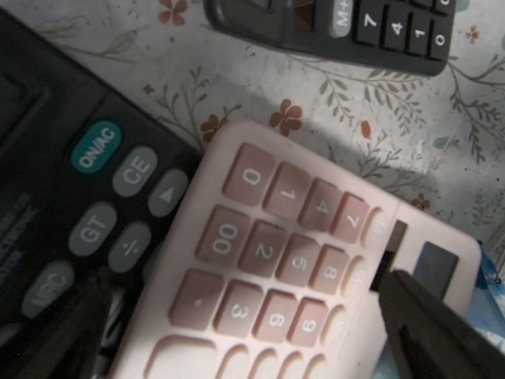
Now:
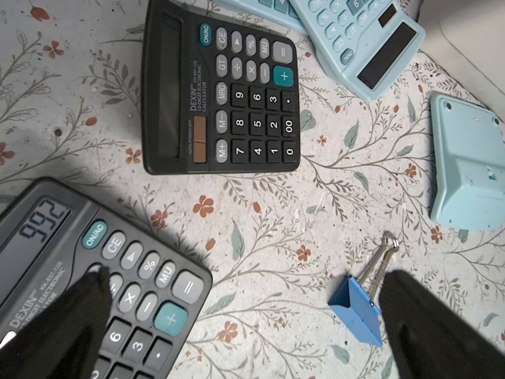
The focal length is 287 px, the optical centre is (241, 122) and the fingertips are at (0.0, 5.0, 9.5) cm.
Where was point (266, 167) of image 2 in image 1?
[400, 61]
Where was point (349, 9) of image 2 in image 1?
out of view
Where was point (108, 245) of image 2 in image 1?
[125, 169]
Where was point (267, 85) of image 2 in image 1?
out of view
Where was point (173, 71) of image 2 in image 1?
out of view
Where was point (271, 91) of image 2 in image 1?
out of view
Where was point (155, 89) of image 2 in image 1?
out of view
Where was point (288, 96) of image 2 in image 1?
out of view
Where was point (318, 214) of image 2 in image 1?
[448, 151]
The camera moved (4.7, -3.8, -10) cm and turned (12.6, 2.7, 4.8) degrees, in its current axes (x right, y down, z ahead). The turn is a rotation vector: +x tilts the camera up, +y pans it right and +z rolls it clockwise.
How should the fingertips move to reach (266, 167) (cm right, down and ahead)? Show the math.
Same point in image 1: (400, 61)
Lens distortion: small
Corrected for the turn = (400, 61) rotated by (-12.6, -2.7, -4.8) degrees = (376, 114)
Parallax in x = 376 − 266 = 110 px
Pixels from centre = 376 − 241 = 135 px
Depth = (focal length × move right − pixels from centre × move ahead) / parallax = (287 × 4.7 − 135 × (-10)) / 110 = (1348.9 − (-1350)) / 110 = 2698.9 / 110 = 24.5 cm
Right of the camera ≈ 2.2 cm
Down from the camera ≈ 3.6 cm
From the fingertips = (right, down, depth) − fingertips = (2.2, 3.6, 24.5) − (0.0, 5.0, 9.5) = (2.2, -1.4, 15.0) cm
Would closing now pinch that exact spot? no
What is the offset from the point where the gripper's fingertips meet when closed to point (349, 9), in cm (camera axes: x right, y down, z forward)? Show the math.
Same point in image 1: out of view, so can't triangulate
Depth ≈ 28.3 cm
Right of the camera ≈ 10.7 cm
Down from the camera ≈ -10.4 cm
From the fingertips = (right, down, depth) − fingertips = (10.7, -10.4, 28.3) − (0.0, 5.0, 9.5) = (10.7, -15.4, 18.8) cm
Would closing now pinch that exact spot? no
